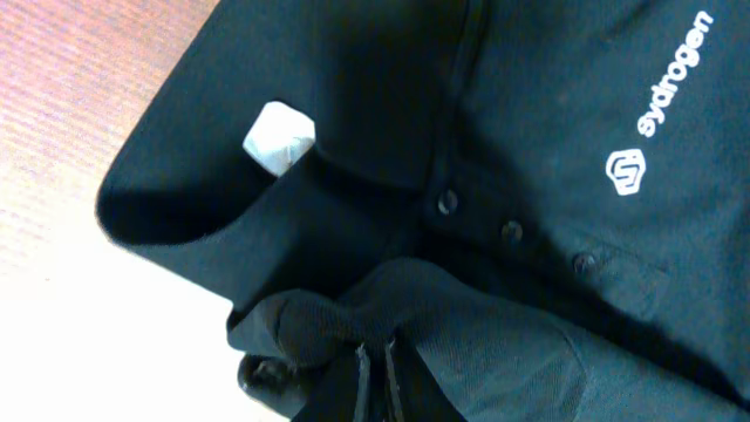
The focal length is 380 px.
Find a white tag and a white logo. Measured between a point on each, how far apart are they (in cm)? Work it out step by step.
White tag: at (279, 140), depth ~ 17.4 cm
White logo: at (626, 162), depth ~ 19.2 cm
Offset across the image ~ 17.1 cm
Depth offset = 19.2 - 17.4 = 1.8 cm
Total distance = sqrt(offset across the image**2 + depth offset**2) = sqrt(17.1**2 + 1.8**2) = 17.2 cm
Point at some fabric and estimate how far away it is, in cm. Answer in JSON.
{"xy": [485, 100], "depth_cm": 17.9}
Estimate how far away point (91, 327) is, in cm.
19.2
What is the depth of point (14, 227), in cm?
17.7
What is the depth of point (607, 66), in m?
0.179
